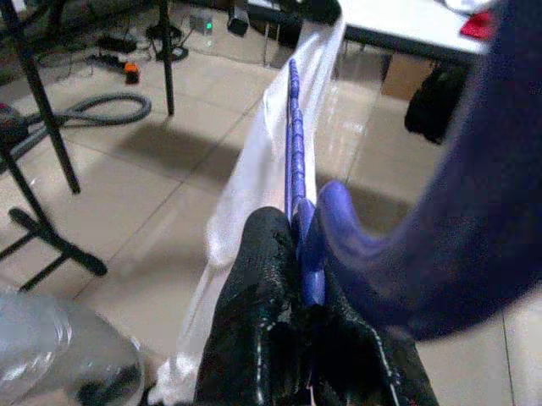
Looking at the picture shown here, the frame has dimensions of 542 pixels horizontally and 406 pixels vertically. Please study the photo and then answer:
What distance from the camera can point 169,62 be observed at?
133.1cm

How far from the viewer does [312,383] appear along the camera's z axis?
6.6 cm

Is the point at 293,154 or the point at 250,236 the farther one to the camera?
the point at 293,154

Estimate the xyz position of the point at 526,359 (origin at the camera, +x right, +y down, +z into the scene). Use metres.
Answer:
(0.680, 0.420, 0.883)

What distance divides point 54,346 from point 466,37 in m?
0.631

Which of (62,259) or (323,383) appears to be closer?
(323,383)

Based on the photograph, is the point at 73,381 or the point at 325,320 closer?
the point at 325,320

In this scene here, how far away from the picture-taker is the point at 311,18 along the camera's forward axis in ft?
0.820

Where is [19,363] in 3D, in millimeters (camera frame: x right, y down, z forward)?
(-202, 133, 276)

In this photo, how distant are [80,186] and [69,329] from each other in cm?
95.8

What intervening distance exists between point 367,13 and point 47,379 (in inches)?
22.86

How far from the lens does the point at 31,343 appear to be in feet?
0.941

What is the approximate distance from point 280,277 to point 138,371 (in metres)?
0.498

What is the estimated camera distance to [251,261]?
6.9cm

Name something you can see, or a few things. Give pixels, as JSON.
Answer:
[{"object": "purple hanger", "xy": [293, 144]}, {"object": "white garment", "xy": [253, 194]}]

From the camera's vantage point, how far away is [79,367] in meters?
0.351

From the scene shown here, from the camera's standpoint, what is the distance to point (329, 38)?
0.801 ft

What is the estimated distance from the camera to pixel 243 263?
0.070 m
